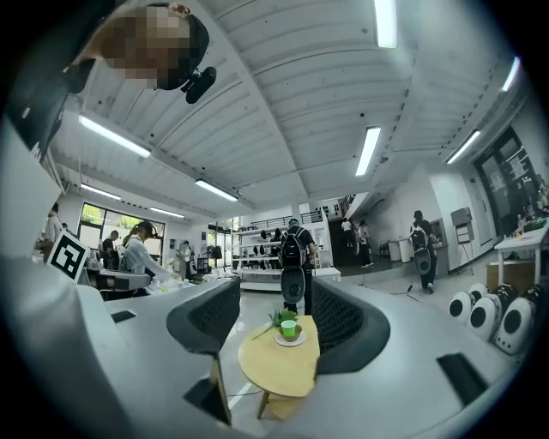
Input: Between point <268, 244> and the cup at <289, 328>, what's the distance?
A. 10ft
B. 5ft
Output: A. 10ft
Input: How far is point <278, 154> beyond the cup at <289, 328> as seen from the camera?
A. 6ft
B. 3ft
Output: A. 6ft
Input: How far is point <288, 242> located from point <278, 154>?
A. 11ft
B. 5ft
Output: B. 5ft
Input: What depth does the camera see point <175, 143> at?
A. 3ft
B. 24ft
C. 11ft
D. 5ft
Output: D. 5ft
